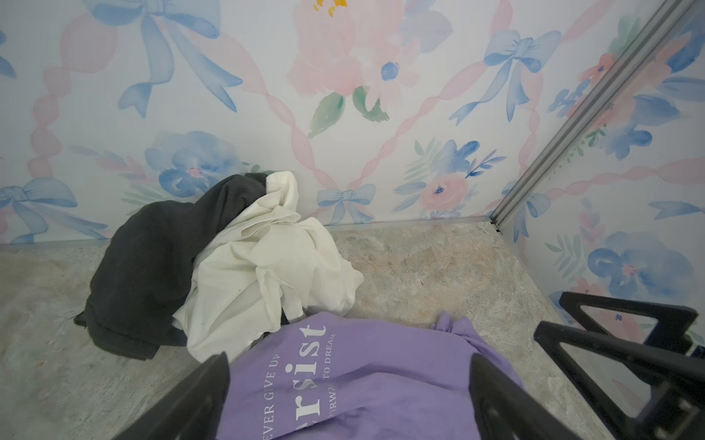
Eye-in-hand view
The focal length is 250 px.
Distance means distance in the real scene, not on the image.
From pixel (x=187, y=226) to pixel (x=398, y=223) it is 19 inches.
The vector from pixel (x=149, y=252) to pixel (x=361, y=28) has a length of 16 inches.
In camera coordinates, pixel (x=149, y=252) has a depth of 12 inches.
